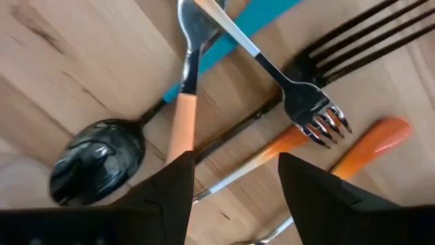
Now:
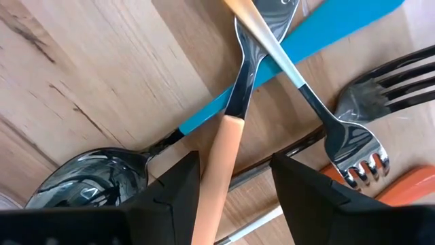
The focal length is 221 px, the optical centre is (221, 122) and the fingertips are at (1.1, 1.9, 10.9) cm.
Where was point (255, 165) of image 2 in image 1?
[233, 128]
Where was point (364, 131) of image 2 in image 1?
[316, 91]
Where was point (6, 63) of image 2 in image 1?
[28, 57]
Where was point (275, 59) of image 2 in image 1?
[231, 32]
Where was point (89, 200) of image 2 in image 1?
[99, 158]
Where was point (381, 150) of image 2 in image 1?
[335, 107]
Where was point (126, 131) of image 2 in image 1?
[122, 104]
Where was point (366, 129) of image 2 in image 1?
[317, 89]
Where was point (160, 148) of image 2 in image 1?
[150, 115]
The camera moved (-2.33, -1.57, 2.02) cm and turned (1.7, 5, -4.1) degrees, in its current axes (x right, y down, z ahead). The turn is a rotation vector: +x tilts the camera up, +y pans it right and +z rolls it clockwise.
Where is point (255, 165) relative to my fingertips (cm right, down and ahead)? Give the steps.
Match in image 1: (233, 128)
Lens distortion: small
With the camera's turn undone = (233, 128) rotated by (-1.7, -5, 4.1) degrees = (213, 135)
Shift in x = 213 - 255 = -42 px
Pixels from centre = 213 - 221 = -8 px
Depth = (focal length · move right - pixels from centre · move ahead) / shift = (221 · (-2.33) - (-8) · 2.02) / (-42) = (-514.93 - (-16.16)) / (-42) = -498.77 / (-42) = 11.9 cm
Right of the camera = (x - centre x) · depth / focal length = (255 - 221) · 11.9 / 221 = 1.8 cm
Down from the camera = (y - centre y) · depth / focal length = (165 - 122) · 11.9 / 221 = 2.3 cm
Offset = (right, down, depth) - fingertips = (1.8, 2.3, 11.9) - (1.1, 1.9, 10.9) = (0.7, 0.4, 1.0) cm
Between the fingers? maybe
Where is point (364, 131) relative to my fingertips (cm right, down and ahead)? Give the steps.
Match in image 1: (316, 91)
Lens distortion: small
With the camera's turn undone = (316, 91) rotated by (-1.7, -5, 4.1) degrees = (295, 105)
Shift in x = 295 - 364 = -69 px
Pixels from centre = 295 - 221 = 74 px
Depth = (focal length · move right - pixels from centre · move ahead) / shift = (221 · (-2.33) - 74 · 2.02) / (-69) = (-514.93 - 149.48) / (-69) = -664.41 / (-69) = 9.6 cm
Right of the camera = (x - centre x) · depth / focal length = (364 - 221) · 9.6 / 221 = 6.2 cm
Down from the camera = (y - centre y) · depth / focal length = (131 - 122) · 9.6 / 221 = 0.4 cm
Offset = (right, down, depth) - fingertips = (6.2, 0.4, 9.6) - (1.1, 1.9, 10.9) = (5.1, -1.5, -1.3) cm
Between the fingers? no
